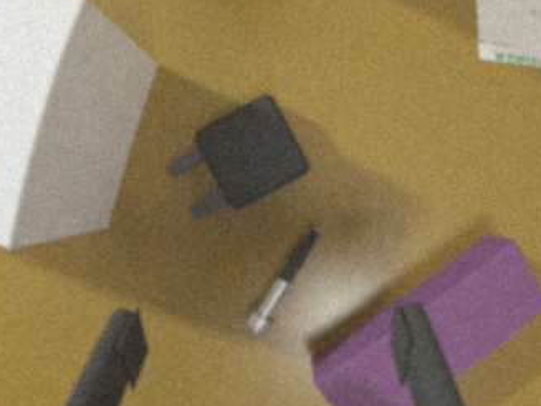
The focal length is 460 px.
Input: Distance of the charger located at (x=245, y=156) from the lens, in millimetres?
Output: Around 197 mm.
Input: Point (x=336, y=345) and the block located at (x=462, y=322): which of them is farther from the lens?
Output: The farther one is point (x=336, y=345).
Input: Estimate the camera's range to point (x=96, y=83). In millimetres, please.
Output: Somewhere near 162 mm.
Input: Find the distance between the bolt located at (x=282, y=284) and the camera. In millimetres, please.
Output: 208 mm from the camera.
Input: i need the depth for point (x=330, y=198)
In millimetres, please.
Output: I'd say 216 mm.
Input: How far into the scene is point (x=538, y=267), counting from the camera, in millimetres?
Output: Its depth is about 211 mm.
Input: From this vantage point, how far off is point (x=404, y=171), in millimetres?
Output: Somewhere near 213 mm.
